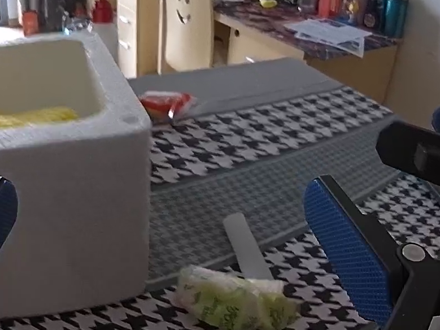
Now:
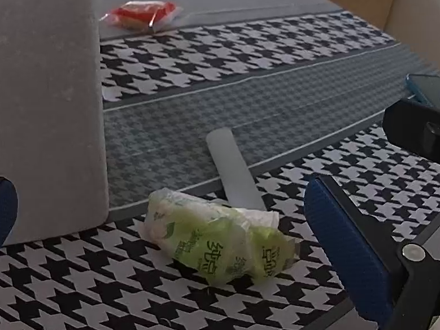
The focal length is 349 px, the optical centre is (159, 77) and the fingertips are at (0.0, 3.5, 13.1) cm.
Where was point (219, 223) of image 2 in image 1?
[236, 292]
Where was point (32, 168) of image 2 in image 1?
[91, 256]
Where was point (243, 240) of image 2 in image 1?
[255, 303]
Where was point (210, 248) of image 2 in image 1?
[229, 310]
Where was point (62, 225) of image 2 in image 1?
[107, 296]
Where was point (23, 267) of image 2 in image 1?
[75, 329]
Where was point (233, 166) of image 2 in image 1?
[246, 244]
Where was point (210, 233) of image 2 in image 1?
[229, 299]
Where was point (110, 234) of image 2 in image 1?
[147, 301]
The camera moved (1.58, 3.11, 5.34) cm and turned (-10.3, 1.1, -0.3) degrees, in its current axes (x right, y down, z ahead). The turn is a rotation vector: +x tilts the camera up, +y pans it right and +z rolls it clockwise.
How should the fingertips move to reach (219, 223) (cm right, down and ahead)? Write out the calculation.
In image 1: (236, 292)
Lens distortion: too large to triangulate
Depth ≈ 17.9 cm
Right of the camera ≈ 3.3 cm
Down from the camera ≈ 8.1 cm
From the fingertips = (right, down, depth) − fingertips = (3.3, 8.1, 17.9) − (0.0, 3.5, 13.1) = (3.3, 4.6, 4.8) cm
Between the fingers? no
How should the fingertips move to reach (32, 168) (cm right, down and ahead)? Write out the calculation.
In image 1: (91, 256)
Lens distortion: large, but it has little effect on this depth
Without the rotation = (91, 256) rotated by (10.3, -1.1, 0.3) degrees = (88, 183)
Parallax in x = 88 − 32 = 56 px
Pixels from centre = 88 − 159 = -71 px
Depth = (focal length × move right − pixels from centre × move ahead) / parallax = (349 × 1.58 − (-71) × 5.34) / 56 = (551.42 − (-379.14)) / 56 = 930.56 / 56 = 16.6 cm
Right of the camera ≈ -6.5 cm
Down from the camera ≈ 4.7 cm
From the fingertips = (right, down, depth) − fingertips = (-6.5, 4.7, 16.6) − (0.0, 3.5, 13.1) = (-6.5, 1.2, 3.5) cm
Between the fingers? no
